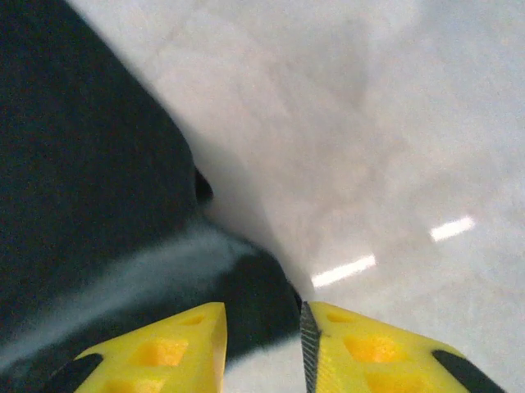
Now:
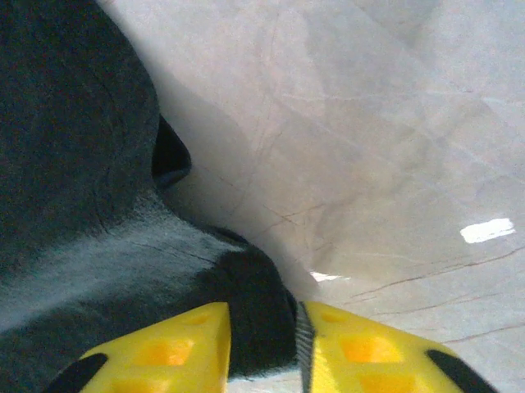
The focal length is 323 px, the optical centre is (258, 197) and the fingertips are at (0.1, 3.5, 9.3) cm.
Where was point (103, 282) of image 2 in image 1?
[143, 289]
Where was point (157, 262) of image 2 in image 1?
[189, 268]
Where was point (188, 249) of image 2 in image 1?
[214, 256]
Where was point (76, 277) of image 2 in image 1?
[122, 289]
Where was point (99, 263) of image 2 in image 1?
[144, 274]
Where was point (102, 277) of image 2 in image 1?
[142, 285]
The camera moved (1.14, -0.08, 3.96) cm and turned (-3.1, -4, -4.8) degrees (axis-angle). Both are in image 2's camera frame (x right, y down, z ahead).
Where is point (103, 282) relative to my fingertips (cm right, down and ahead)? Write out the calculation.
In image 1: (143, 289)
Lens distortion: small
Corrected for the turn = (143, 289) rotated by (3.1, 4, 4.8) degrees = (163, 260)
Disparity in x = 163 − 103 = 60 px
Pixels from centre = 163 − 258 = -95 px
Depth = (focal length × move right − pixels from centre × move ahead) / disparity = (323 × 1.14 − (-95) × 3.96) / 60 = (368.22 − (-376.2)) / 60 = 744.42 / 60 = 12.4 cm
Right of the camera = (x − centre x) × depth / focal length = (103 − 258) × 12.4 / 323 = -6.0 cm
Down from the camera = (y − centre y) × depth / focal length = (282 − 197) × 12.4 / 323 = 3.3 cm
Offset = (right, down, depth) − fingertips = (-6.0, 3.3, 12.4) − (0.1, 3.5, 9.3) = (-6.1, -0.2, 3.1) cm
Would the fingertips close on that exact spot? no
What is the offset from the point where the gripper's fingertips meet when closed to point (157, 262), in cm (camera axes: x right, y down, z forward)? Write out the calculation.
In image 1: (189, 268)
Lens distortion: small
Corrected for the turn = (189, 268) rotated by (3.1, 4, 4.8) degrees = (208, 244)
Disparity in x = 208 − 157 = 51 px
Pixels from centre = 208 − 258 = -50 px
Depth = (focal length × move right − pixels from centre × move ahead) / disparity = (323 × 1.14 − (-50) × 3.96) / 51 = (368.22 − (-198)) / 51 = 566.22 / 51 = 11.1 cm
Right of the camera = (x − centre x) × depth / focal length = (157 − 258) × 11.1 / 323 = -3.5 cm
Down from the camera = (y − centre y) × depth / focal length = (262 − 197) × 11.1 / 323 = 2.2 cm
Offset = (right, down, depth) − fingertips = (-3.5, 2.2, 11.1) − (0.1, 3.5, 9.3) = (-3.6, -1.3, 1.8) cm
Would the fingertips close on that exact spot? no
